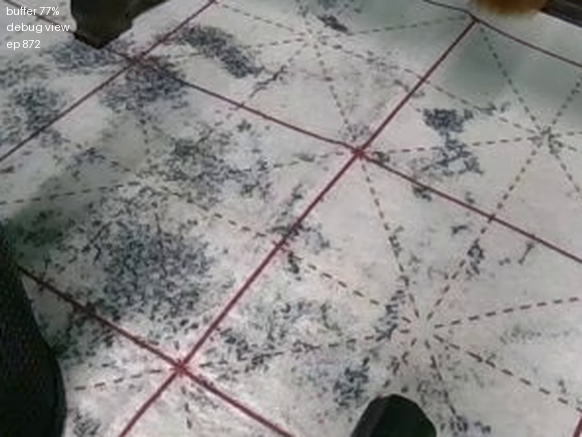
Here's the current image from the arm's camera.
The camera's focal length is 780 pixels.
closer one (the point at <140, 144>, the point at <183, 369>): The point at <183, 369>.
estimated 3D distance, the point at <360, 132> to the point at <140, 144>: 0.077 meters.
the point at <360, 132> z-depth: 0.276 meters.
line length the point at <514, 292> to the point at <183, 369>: 0.101 meters.
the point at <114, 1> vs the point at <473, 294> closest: The point at <473, 294>.
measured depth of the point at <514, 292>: 0.232 meters.
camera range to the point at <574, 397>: 0.209 meters.
